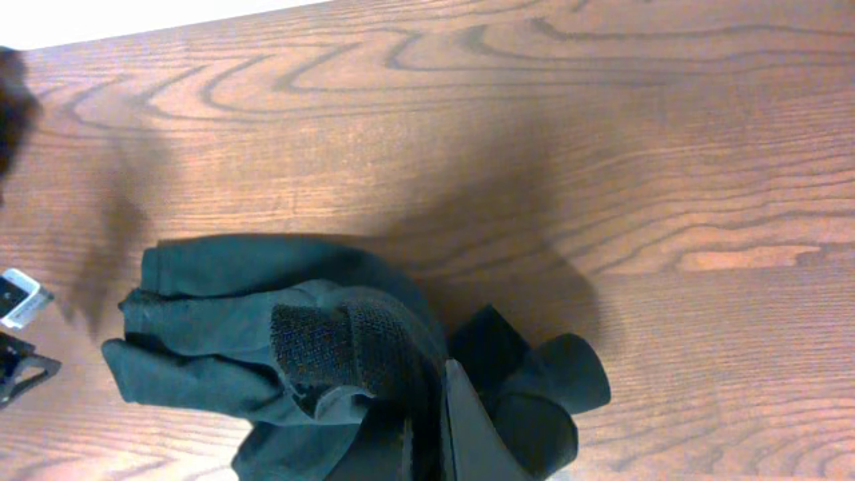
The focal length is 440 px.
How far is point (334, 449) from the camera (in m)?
0.412
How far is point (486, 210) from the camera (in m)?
0.453
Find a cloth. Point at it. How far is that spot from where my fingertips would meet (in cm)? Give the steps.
Where the fingertips would meet: at (422, 397), depth ≈ 9.5 cm
Cloth: at (286, 334), depth ≈ 9.3 cm
Ahead = object depth - fingertip depth = 9.3 - 9.5 = -0.2 cm
Right of the fingertips ≈ -2.9 cm
Down from the fingertips ≈ -1.4 cm
Straight-line distance = √(ahead² + right² + down²) = √((-0.2)² + (-2.9)² + (-1.4)²) = 3.2 cm
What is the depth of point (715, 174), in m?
0.419
